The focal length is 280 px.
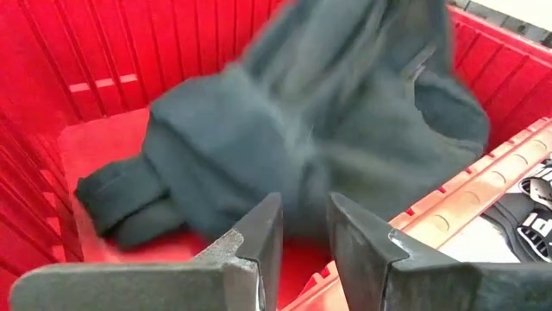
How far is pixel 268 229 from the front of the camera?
7.5 centimetres

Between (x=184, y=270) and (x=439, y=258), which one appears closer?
(x=184, y=270)

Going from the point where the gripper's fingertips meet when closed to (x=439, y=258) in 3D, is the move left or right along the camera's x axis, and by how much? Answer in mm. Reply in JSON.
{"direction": "right", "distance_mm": 24}

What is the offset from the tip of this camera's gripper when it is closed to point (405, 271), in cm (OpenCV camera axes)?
(1.4, 0.2, -5.7)

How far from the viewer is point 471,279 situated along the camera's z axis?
37mm

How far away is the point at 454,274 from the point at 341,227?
48 millimetres

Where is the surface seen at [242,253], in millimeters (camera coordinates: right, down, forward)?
(-8, 21, 62)

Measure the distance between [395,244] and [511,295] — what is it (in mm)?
30

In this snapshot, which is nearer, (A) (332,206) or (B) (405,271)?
(B) (405,271)

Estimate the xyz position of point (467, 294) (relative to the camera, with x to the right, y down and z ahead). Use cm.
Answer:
(2.6, 1.8, 3.8)

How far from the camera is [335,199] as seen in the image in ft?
0.324

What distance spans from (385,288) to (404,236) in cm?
1.5

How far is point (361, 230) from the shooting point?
7.3cm

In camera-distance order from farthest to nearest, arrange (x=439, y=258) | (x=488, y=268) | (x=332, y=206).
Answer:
(x=332, y=206)
(x=439, y=258)
(x=488, y=268)

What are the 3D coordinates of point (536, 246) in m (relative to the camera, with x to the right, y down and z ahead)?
(0.314, 0.108, 0.336)

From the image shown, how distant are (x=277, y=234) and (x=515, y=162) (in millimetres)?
163

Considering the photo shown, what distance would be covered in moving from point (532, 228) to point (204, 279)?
451 millimetres

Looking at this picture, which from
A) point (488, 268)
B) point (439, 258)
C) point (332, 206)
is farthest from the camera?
point (332, 206)

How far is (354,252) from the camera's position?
7.8 centimetres

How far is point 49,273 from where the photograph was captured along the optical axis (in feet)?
0.116

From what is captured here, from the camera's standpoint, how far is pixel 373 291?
0.219 ft

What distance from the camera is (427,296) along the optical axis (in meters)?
0.046

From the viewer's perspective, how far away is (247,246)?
6.5 centimetres

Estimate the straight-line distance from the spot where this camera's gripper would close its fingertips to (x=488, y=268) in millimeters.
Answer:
77

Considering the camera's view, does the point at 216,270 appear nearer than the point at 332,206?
Yes

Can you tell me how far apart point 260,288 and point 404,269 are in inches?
1.21
